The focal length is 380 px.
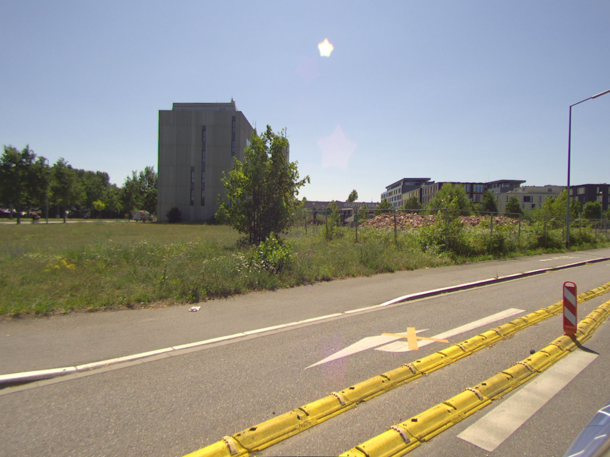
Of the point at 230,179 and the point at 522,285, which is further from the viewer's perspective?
the point at 230,179

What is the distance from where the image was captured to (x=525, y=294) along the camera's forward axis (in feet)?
27.1

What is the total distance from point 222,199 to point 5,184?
5041cm

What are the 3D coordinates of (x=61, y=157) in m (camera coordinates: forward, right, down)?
(60.98, -39.12, -11.02)

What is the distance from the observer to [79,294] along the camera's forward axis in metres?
6.39

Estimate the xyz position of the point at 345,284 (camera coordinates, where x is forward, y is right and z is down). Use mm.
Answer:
(8826, 950, 1248)

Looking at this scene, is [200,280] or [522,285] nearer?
[200,280]

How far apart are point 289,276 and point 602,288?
7.21 metres

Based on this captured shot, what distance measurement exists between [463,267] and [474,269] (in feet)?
1.28

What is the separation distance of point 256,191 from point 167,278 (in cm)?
917

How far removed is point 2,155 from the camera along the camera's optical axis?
5085cm

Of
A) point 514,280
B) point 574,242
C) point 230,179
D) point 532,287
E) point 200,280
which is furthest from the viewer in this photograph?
point 574,242

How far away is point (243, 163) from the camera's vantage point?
17284mm

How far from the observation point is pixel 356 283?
8915 millimetres

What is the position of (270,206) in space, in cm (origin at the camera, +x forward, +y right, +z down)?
(1603, -146, -92)

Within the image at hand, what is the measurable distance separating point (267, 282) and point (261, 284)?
7.7 inches

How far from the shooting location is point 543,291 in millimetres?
8737

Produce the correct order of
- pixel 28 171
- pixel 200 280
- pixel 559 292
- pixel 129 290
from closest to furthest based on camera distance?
pixel 129 290 → pixel 200 280 → pixel 559 292 → pixel 28 171

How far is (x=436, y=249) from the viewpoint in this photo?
13727 millimetres

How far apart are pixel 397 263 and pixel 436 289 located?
3342mm

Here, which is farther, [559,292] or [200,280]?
[559,292]

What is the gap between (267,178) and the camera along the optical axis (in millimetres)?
16610

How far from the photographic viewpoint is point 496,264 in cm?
1347
